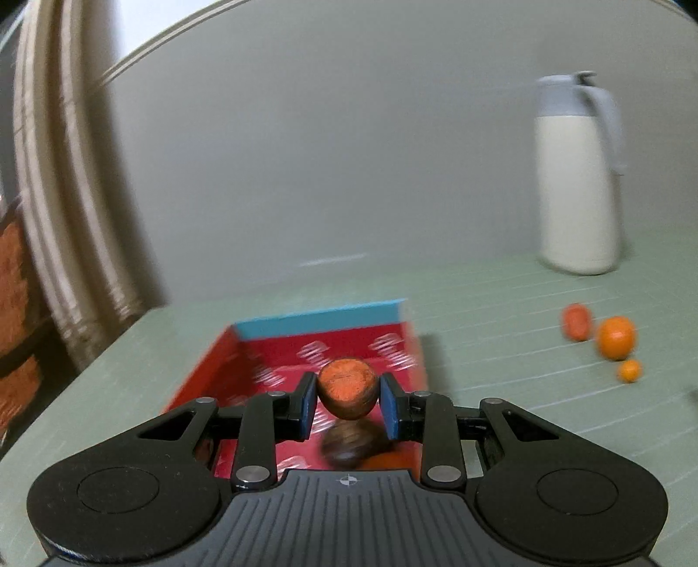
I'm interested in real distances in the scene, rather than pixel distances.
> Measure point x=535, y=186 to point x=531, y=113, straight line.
about 11.8 cm
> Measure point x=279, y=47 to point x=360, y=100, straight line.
about 16.8 cm
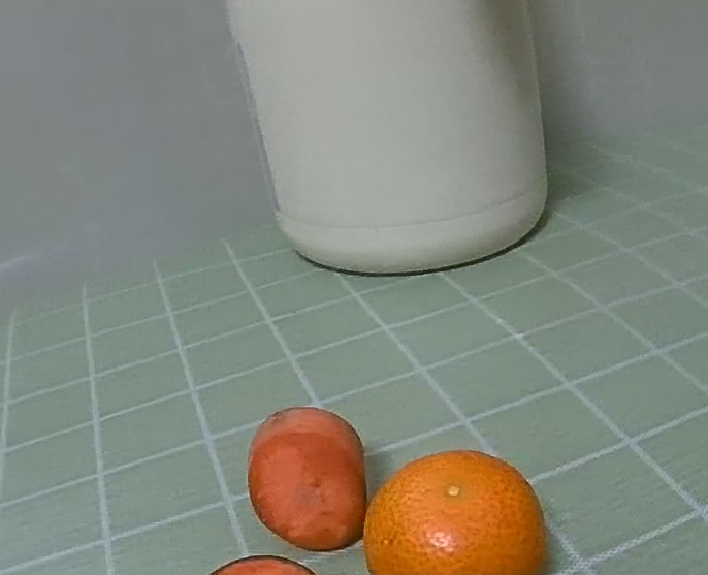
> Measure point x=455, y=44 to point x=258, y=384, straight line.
about 14.7 cm
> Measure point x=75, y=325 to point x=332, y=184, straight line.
about 13.3 cm
